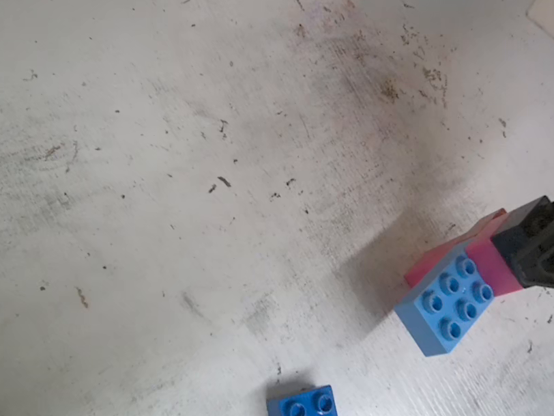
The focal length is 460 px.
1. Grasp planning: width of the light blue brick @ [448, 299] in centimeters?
Around 3.5 centimeters
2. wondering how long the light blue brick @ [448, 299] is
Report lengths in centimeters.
Around 5.0 centimeters
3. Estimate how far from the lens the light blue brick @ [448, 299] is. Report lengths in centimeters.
Around 24.4 centimeters
